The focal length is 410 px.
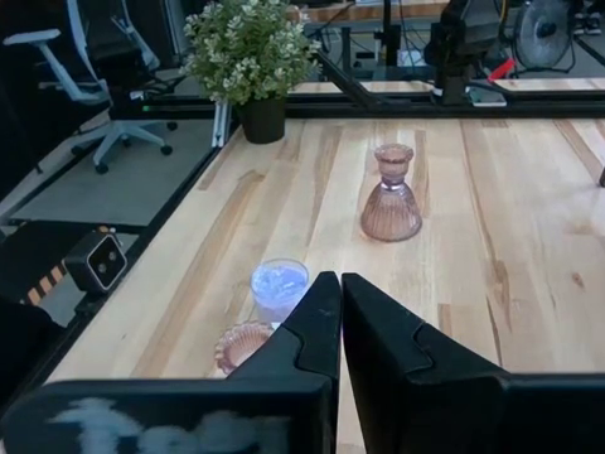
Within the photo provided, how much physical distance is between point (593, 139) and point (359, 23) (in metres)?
1.20

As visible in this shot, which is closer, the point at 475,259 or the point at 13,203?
the point at 475,259

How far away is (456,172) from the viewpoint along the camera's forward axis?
1.783ft

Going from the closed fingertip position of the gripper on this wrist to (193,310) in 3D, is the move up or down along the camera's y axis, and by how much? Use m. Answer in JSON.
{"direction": "down", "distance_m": 0.060}

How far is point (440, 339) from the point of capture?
0.07m

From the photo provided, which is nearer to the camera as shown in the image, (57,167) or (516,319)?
(516,319)

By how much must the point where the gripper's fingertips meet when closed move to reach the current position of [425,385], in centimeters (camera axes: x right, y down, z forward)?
(0.5, 0.3, -5.3)

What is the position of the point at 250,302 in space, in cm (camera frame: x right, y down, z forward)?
(-5.0, 7.1, 39.4)

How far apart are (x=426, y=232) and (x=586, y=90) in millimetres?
479

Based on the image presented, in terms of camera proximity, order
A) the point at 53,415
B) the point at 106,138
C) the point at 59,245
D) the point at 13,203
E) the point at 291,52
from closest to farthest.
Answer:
1. the point at 53,415
2. the point at 291,52
3. the point at 59,245
4. the point at 13,203
5. the point at 106,138

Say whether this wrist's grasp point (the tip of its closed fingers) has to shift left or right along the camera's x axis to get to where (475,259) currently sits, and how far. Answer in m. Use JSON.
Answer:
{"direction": "right", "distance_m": 0.162}

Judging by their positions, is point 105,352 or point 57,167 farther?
point 57,167

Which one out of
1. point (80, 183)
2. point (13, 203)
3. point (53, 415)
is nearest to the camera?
point (53, 415)

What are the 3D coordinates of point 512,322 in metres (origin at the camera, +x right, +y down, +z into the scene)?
(0.178, 0.081, 0.346)

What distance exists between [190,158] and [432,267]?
7.428ft

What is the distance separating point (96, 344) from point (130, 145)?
8.542 ft

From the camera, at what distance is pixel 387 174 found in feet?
1.38

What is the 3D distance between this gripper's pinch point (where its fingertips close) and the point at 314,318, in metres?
0.03

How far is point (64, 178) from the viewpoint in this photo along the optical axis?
2.43 meters

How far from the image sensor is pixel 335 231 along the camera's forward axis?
469 millimetres

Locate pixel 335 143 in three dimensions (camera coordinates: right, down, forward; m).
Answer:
(0.052, -0.131, 0.646)

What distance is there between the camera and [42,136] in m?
2.47

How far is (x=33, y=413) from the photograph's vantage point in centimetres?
3.4

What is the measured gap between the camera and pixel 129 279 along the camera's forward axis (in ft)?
1.42

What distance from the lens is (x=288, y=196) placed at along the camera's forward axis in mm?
536

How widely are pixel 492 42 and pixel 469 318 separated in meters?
0.45

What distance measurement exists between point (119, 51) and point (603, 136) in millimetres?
789
